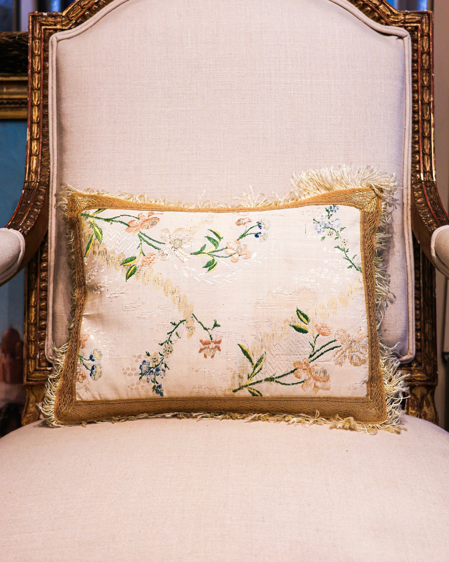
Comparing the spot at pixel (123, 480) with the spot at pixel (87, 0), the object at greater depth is the spot at pixel (87, 0).
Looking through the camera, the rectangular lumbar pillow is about 86 centimeters away.
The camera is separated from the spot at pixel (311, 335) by 87 centimeters.
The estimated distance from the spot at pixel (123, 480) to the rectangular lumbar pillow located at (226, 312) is 25 centimeters.
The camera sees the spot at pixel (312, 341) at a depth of 87 centimeters.
